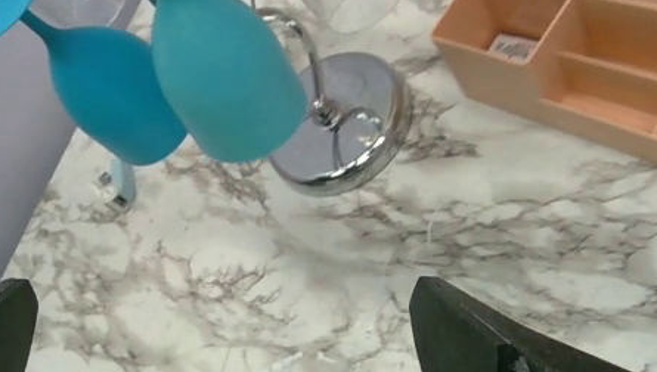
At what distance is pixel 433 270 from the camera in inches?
20.52

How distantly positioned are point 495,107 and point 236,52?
0.894 ft

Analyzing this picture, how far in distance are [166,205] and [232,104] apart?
35.1 cm

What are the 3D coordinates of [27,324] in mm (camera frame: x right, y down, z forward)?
(-68, 31, 137)

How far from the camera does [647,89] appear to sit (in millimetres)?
457

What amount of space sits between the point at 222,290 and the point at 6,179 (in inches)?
15.78

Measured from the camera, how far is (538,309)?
1.551ft

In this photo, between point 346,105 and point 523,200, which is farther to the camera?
point 346,105

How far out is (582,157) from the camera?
50.6 centimetres

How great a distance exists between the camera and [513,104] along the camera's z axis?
0.531 m

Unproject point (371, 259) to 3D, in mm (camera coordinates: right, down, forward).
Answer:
(34, 62, 550)

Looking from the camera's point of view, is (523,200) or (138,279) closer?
(523,200)

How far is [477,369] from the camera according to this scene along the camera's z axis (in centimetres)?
11.0

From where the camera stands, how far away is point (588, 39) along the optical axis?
495 mm

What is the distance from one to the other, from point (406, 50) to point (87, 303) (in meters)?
0.433

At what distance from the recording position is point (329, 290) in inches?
21.86

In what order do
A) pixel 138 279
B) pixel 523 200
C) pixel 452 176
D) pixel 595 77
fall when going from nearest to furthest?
pixel 595 77
pixel 523 200
pixel 452 176
pixel 138 279

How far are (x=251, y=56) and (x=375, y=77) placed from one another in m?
0.255

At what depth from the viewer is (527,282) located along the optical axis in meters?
0.484

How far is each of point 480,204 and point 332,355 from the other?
0.558 feet

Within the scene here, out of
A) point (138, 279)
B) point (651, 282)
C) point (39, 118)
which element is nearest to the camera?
point (651, 282)

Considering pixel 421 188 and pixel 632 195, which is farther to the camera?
pixel 421 188

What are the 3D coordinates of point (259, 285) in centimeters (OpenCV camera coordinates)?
(-6.6, 9.3, 59.1)
